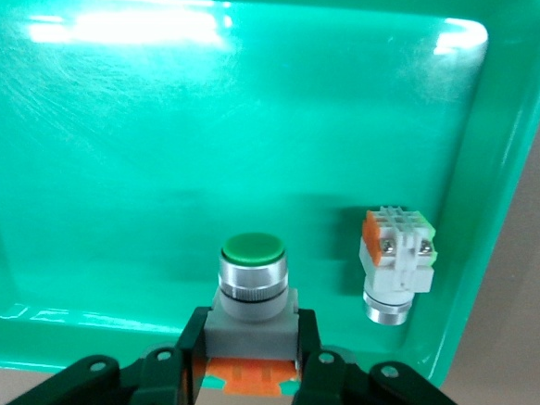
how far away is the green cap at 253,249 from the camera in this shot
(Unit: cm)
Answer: Roughly 14.1 cm from the viewpoint.
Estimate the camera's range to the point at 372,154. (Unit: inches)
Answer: It's about 7.7 in away.
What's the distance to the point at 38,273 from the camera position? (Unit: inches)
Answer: Depth: 9.5 in.
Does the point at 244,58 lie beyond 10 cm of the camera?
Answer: Yes
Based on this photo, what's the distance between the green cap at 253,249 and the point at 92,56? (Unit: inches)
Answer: Straight line: 5.2 in.
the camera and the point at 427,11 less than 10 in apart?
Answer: Yes
